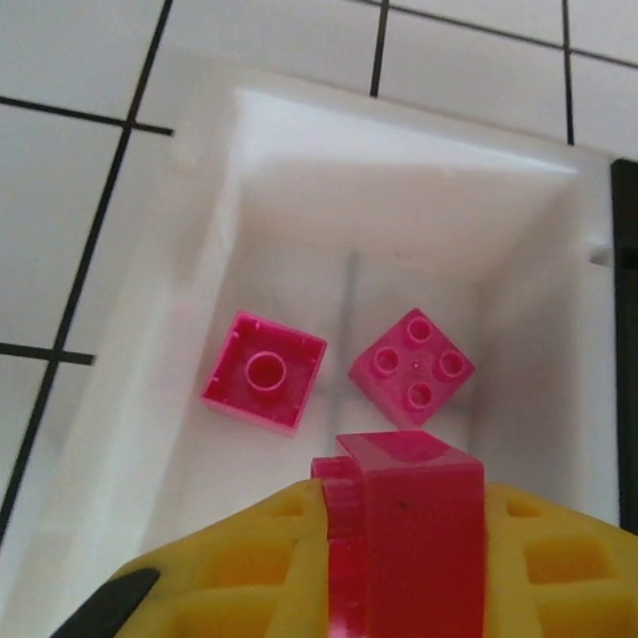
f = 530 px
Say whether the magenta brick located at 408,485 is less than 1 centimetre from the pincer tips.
No.
